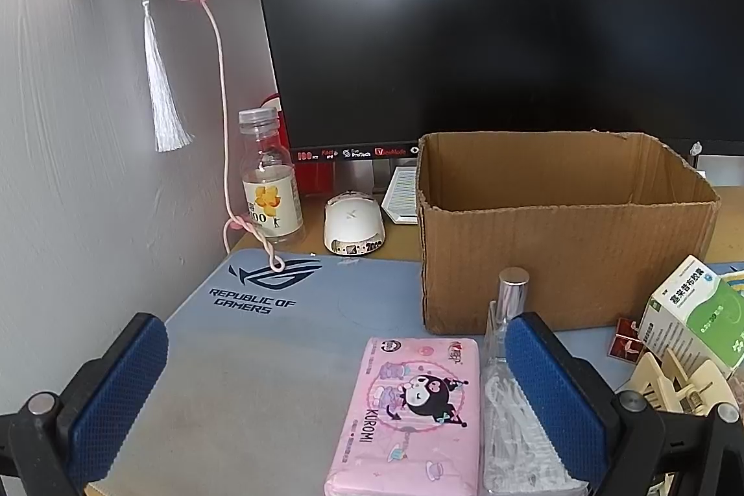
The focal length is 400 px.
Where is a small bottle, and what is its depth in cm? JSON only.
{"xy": [268, 173], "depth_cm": 40.8}
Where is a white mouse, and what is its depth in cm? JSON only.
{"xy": [355, 228], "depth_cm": 40.2}
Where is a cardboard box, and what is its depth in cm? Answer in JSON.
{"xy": [600, 217], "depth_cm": 20.0}
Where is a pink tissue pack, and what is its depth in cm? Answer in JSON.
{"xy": [405, 466], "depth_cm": 14.6}
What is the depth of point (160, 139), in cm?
35.3
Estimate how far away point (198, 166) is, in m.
0.44
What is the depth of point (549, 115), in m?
0.33
